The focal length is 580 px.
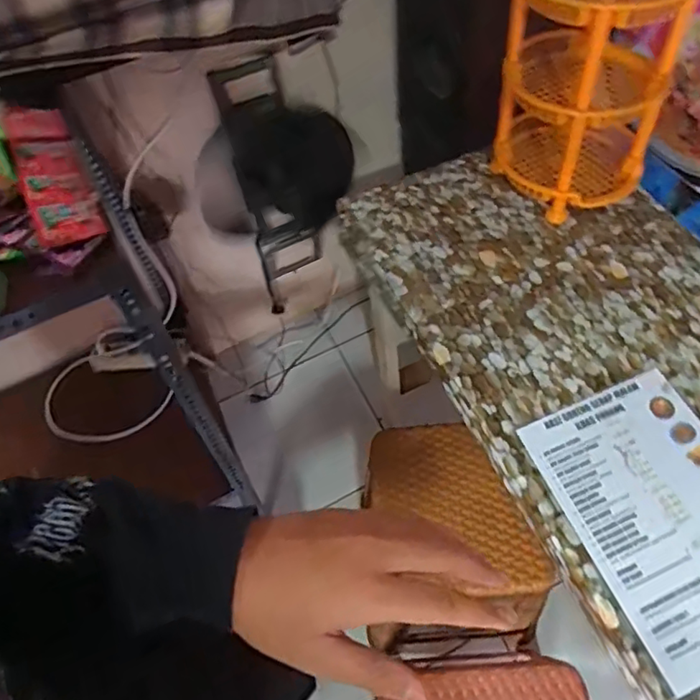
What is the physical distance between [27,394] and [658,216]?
142.4 cm

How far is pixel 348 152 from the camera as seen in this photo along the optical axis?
50.05 inches

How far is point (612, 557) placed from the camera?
651mm

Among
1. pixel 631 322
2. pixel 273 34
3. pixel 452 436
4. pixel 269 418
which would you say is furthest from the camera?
pixel 269 418

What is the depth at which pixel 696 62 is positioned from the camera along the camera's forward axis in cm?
108.2

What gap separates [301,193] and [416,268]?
1.715 feet

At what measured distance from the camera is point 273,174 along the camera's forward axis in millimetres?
1243

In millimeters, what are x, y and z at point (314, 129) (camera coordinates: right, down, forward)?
(-77, -479, 1212)

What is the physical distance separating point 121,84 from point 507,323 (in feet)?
2.682

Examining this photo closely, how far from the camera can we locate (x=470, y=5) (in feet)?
3.453

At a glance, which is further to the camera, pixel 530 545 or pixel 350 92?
pixel 350 92

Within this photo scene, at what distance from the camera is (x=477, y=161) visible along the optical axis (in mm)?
973

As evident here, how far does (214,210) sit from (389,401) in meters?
0.746

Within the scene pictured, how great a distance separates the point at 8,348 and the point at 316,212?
0.818m

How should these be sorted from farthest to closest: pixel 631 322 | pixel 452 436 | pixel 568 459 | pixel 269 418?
pixel 269 418, pixel 452 436, pixel 631 322, pixel 568 459

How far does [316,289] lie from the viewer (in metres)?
1.805

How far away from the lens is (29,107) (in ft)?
2.743

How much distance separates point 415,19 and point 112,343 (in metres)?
1.004

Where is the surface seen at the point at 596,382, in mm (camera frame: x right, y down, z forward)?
(324, 40, 753)

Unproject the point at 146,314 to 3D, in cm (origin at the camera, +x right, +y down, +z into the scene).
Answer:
(-47.7, -8.8, 136.9)

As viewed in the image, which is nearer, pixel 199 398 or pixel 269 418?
pixel 199 398

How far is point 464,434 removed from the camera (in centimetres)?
105.5

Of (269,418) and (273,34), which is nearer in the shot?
(273,34)
